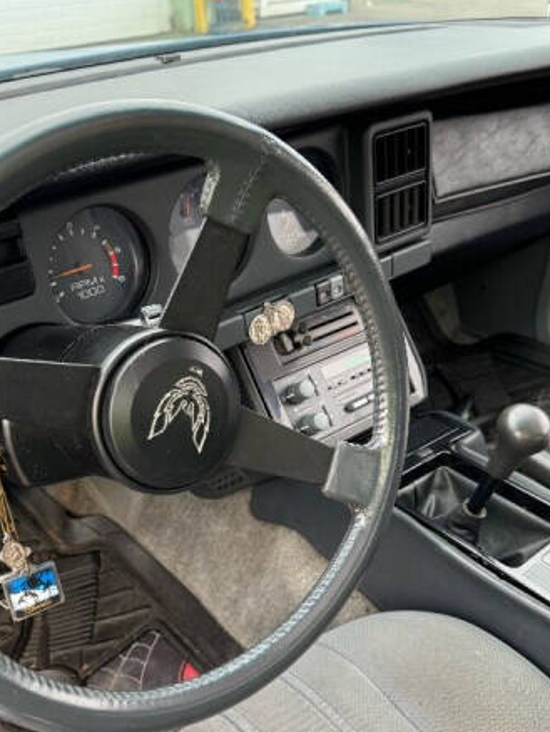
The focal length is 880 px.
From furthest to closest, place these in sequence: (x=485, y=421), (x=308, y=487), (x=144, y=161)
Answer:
(x=485, y=421) → (x=308, y=487) → (x=144, y=161)

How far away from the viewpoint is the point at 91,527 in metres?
1.86

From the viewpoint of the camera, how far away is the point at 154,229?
4.11ft

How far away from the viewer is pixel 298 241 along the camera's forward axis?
1.52 metres

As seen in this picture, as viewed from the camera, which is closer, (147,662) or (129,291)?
(129,291)

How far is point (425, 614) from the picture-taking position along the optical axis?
4.11ft

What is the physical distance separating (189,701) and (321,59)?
4.23ft

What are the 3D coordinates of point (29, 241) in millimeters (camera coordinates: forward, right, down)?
(1114, -309, -156)

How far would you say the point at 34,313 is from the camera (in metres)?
1.12

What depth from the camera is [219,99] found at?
4.32 feet

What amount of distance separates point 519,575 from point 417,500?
238mm

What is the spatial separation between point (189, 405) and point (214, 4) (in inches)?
167

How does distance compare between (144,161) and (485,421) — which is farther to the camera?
(485,421)

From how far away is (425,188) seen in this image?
169cm

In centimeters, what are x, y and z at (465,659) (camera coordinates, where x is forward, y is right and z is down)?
(113, 25, 39)

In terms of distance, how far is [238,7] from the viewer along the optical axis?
12.8ft

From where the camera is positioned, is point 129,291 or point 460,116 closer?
point 129,291

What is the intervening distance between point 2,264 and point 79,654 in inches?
38.1

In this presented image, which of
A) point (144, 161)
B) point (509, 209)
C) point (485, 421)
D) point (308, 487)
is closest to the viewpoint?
point (144, 161)

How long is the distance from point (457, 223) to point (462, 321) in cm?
92

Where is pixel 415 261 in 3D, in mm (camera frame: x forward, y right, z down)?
(1739, 276, -204)

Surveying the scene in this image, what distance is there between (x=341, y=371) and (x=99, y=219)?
0.56 metres

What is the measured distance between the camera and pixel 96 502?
1875 millimetres
